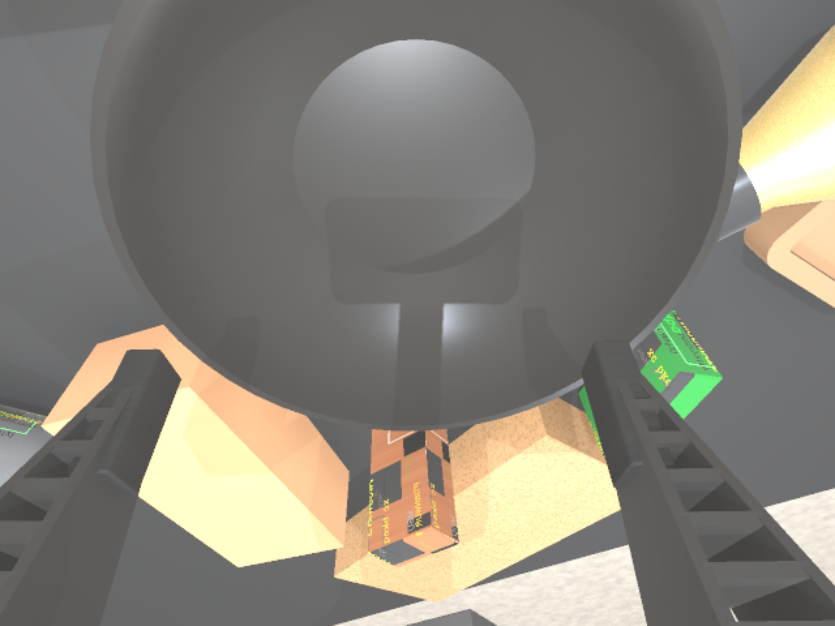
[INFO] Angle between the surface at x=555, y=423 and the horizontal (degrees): 90 deg
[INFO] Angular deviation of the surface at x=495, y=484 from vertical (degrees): 90 deg
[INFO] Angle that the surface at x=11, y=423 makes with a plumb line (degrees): 24 deg
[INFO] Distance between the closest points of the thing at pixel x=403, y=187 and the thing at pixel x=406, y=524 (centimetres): 1.7 cm
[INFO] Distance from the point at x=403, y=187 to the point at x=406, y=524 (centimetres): 13.3 cm
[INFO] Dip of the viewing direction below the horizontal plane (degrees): 50 deg
